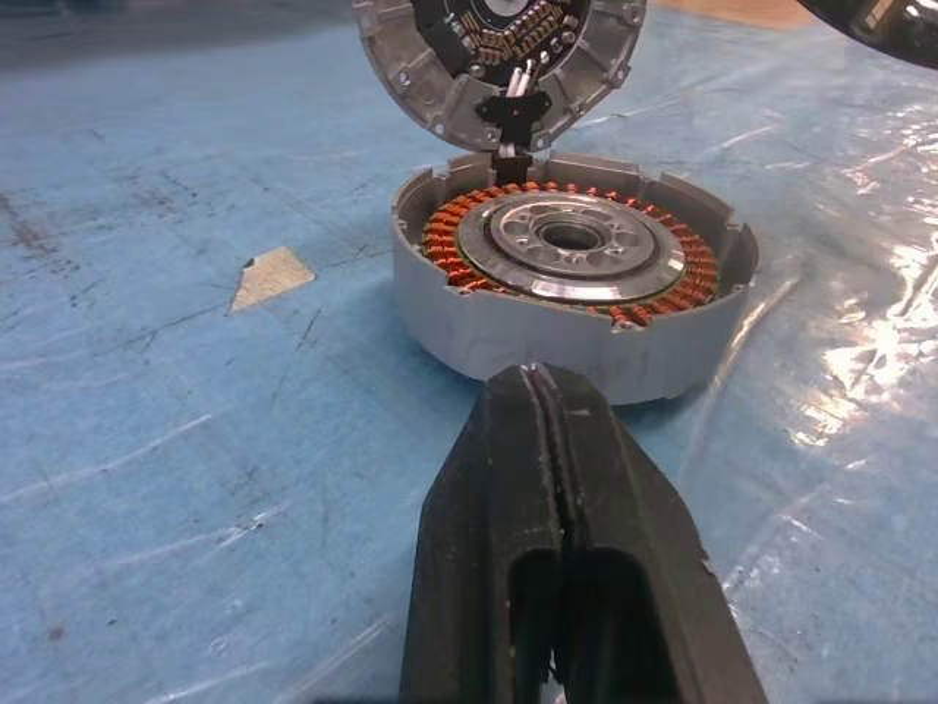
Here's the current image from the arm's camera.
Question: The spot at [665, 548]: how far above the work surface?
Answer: 1.8 inches

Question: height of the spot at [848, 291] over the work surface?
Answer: 0.0 inches

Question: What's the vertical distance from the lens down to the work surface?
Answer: 3.9 inches

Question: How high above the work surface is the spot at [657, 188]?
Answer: 1.2 inches

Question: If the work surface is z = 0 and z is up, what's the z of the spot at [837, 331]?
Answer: 0.0 inches

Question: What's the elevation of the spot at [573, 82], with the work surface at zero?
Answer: 2.0 inches

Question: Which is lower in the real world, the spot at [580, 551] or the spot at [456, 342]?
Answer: the spot at [456, 342]

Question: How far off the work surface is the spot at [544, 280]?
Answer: 1.1 inches

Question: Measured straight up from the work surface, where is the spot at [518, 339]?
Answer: 1.0 inches

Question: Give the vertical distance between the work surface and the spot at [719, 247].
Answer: 1.0 inches

